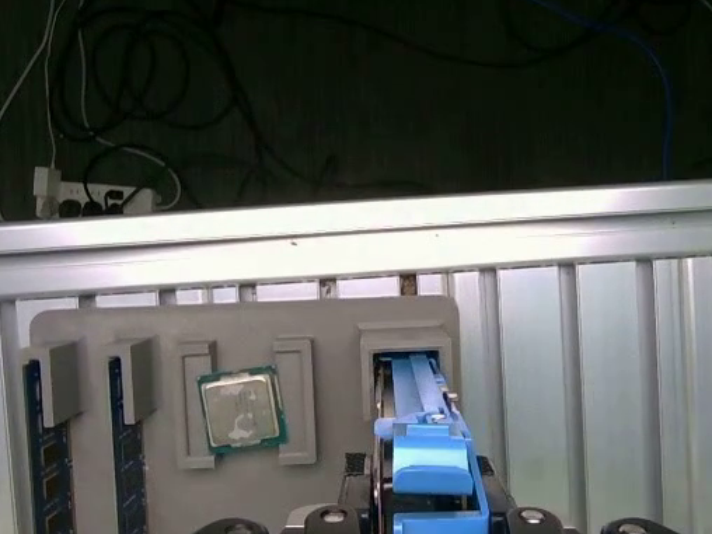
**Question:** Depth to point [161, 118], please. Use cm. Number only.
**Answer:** 113.2

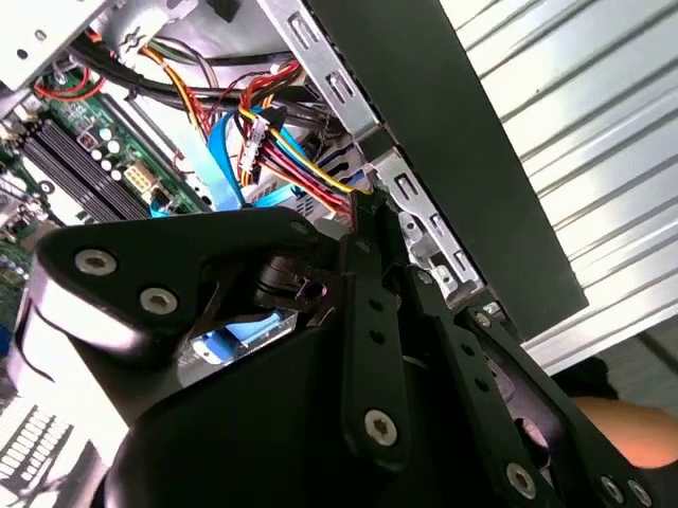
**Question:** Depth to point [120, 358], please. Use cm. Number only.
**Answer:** 6.8

